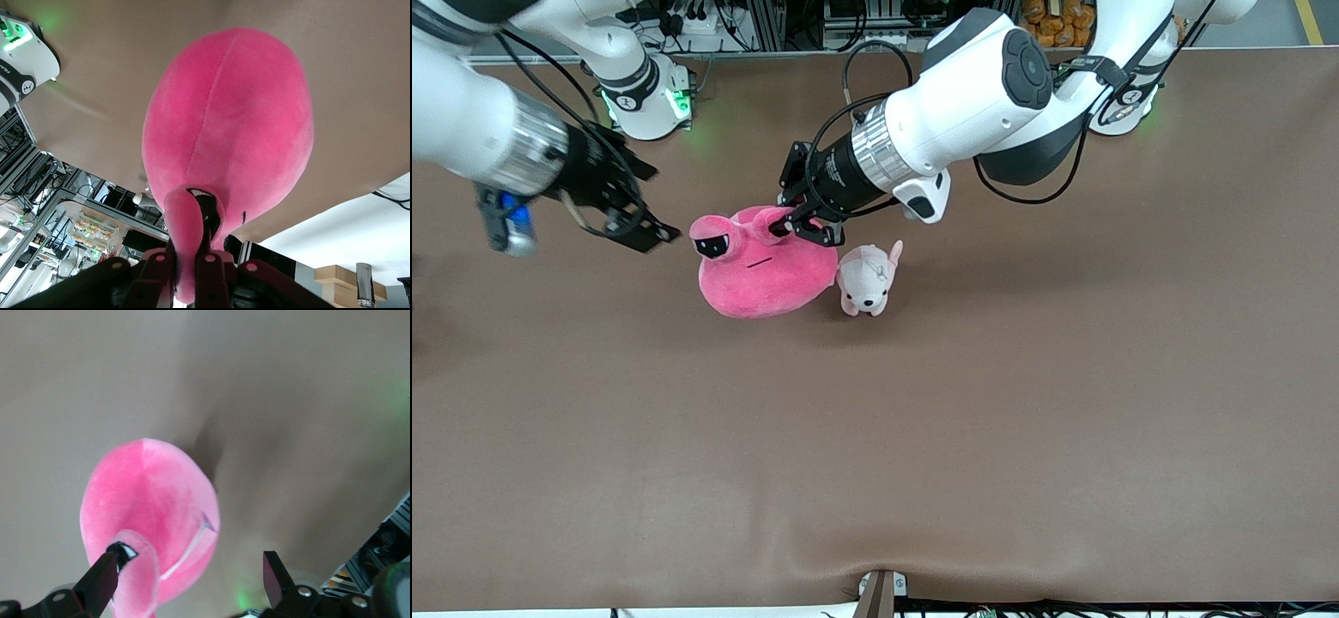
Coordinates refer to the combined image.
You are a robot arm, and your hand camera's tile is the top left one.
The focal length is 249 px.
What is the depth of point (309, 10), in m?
0.408
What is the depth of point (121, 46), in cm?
57.4
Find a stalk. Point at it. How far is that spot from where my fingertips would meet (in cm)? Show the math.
Where the fingertips would meet: at (191, 250), depth ≈ 16.4 cm
Stalk: at (186, 257), depth ≈ 12.8 cm
Forward = object depth − fingertip depth = 12.8 − 16.4 = -3.6 cm
Right of the fingertips ≈ 0.0 cm
Down from the fingertips ≈ -1.0 cm
Distance = √(forward² + right² + down²) = √((-3.6)² + 0.0² + (-1.0)²) = 3.7 cm
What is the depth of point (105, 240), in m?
1.747
